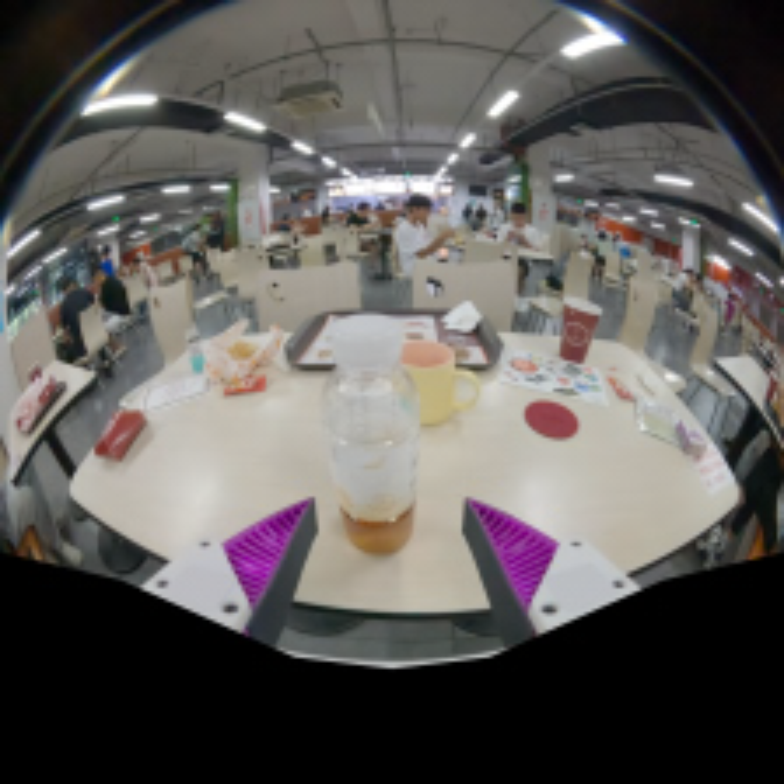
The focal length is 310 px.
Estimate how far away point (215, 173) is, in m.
5.148
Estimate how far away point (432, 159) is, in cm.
604.0
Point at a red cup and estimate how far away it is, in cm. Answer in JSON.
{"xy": [582, 316], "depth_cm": 51.0}
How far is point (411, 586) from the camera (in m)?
0.226
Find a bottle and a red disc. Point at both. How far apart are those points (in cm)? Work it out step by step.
Bottle: pixel (372, 404), depth: about 17.4 cm
Red disc: pixel (551, 421), depth: about 40.9 cm
Offset across the image: about 24.9 cm
Depth offset = 40.9 - 17.4 = 23.5 cm
Total distance = sqrt(offset across the image^2 + depth offset^2) = sqrt(24.9^2 + 23.5^2) = 34.2 cm
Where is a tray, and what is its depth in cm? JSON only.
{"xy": [484, 337], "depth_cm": 61.9}
